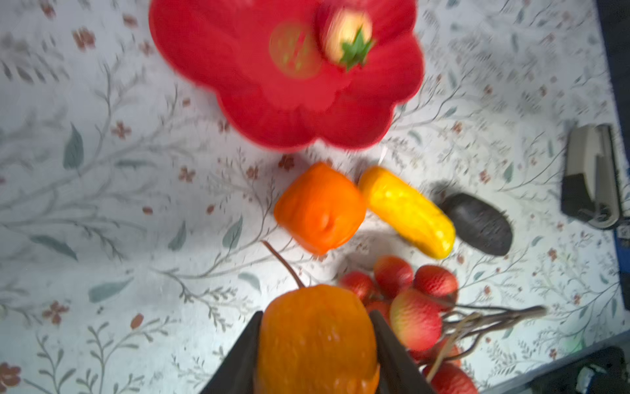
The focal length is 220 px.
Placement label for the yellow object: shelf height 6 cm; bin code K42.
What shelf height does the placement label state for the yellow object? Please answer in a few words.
6 cm
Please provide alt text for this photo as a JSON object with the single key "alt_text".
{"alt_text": "A gripper holds a round orange object with a stem above a floral-patterned surface, near a red bowl and several colourful items."}
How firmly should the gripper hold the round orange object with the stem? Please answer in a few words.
Gently, without squeezing hard.
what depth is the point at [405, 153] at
around 27.5 cm
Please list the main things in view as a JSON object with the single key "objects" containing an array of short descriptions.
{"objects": ["red bowl with a scalloped edge", "red and pale item with a green top in the bowl", "orange block-like object", "yellow elongated object", "dark oval object", "cluster of red round fruit-like items with stems", "round orange object with a stem in the gripper", "grey and black object at the right edge", "floral-patterned surface"]}
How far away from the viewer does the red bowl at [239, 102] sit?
around 19.1 cm
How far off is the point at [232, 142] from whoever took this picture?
around 21.7 cm
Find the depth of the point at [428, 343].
around 15.2 cm
